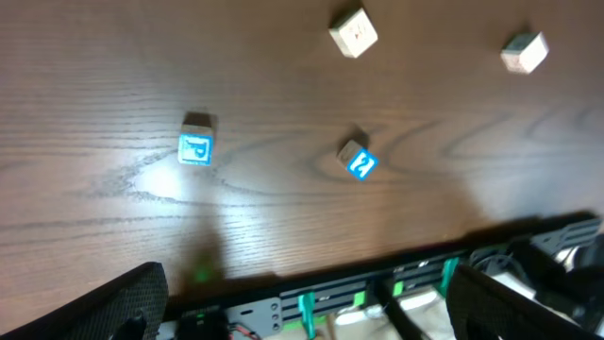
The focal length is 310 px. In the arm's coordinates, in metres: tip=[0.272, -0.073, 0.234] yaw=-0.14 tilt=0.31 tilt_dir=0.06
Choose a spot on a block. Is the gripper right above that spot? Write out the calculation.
Block: pixel (525, 51)
Spot straight below the gripper: (230, 114)
Offset right in the picture ~ 0.329 m
Offset up in the picture ~ 0.063 m
Picture right, in the arm's axes = (cos(yaw), sin(yaw)) = (cos(-0.14), sin(-0.14)) = (0.990, -0.140)
Picture up, in the arm's axes = (-sin(yaw), cos(yaw)) = (0.140, 0.990)
Move = offset right * picture right + offset up * picture up = 0.329 * (0.990, -0.140) + 0.063 * (0.140, 0.990) = (0.335, 0.016) m
New position = tip + move = (0.272, -0.073) + (0.335, 0.016) = (0.607, -0.057) m
Distance to move = sqrt(0.335**2 + 0.016**2) = 0.335 m
Lined up (within 0.02 m)? 0.335 >= 0.02, so no
